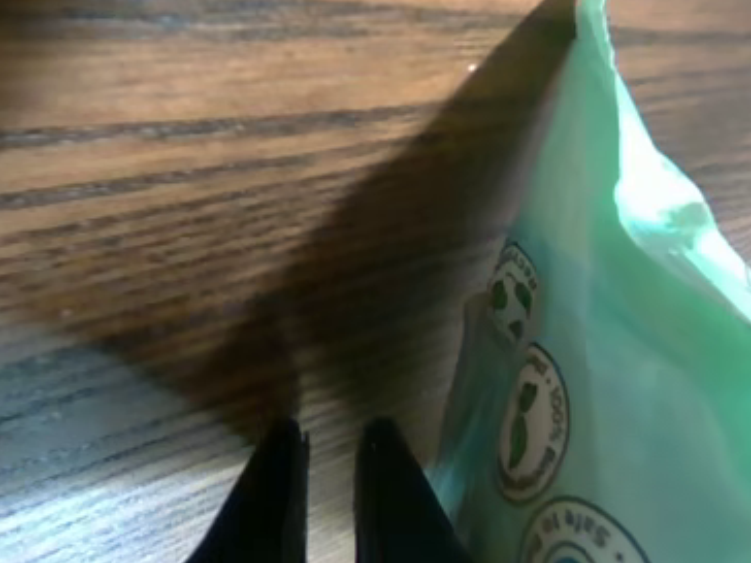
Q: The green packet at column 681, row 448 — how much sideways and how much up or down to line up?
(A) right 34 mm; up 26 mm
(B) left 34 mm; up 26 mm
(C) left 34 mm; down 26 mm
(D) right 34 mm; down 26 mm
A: (A) right 34 mm; up 26 mm
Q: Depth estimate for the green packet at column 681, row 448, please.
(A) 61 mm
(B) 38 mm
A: (A) 61 mm
